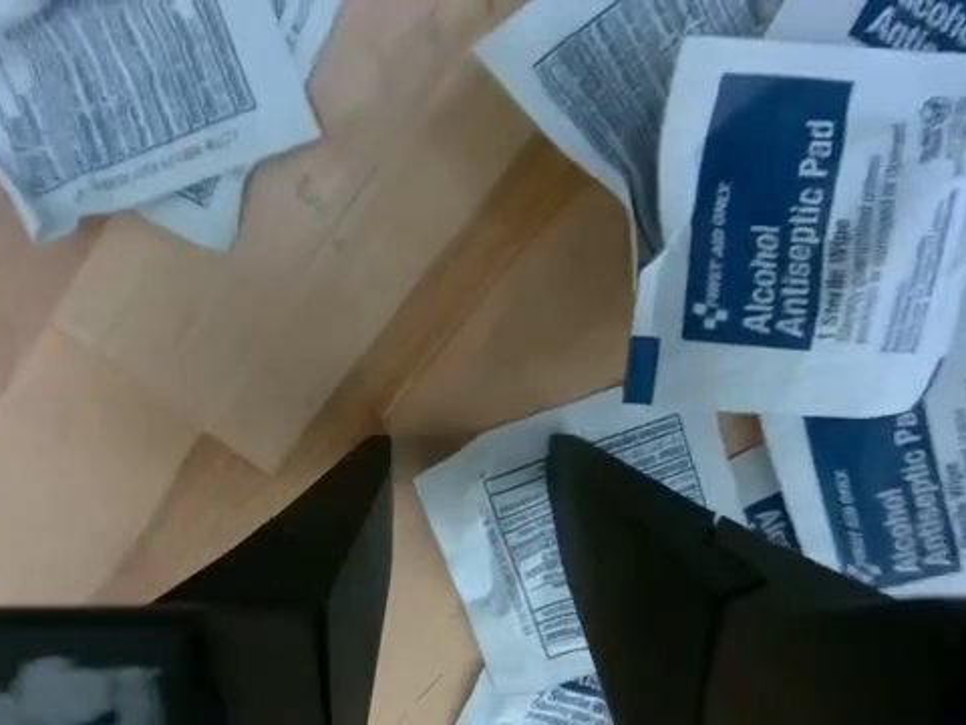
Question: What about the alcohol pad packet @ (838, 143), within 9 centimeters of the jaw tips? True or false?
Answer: true

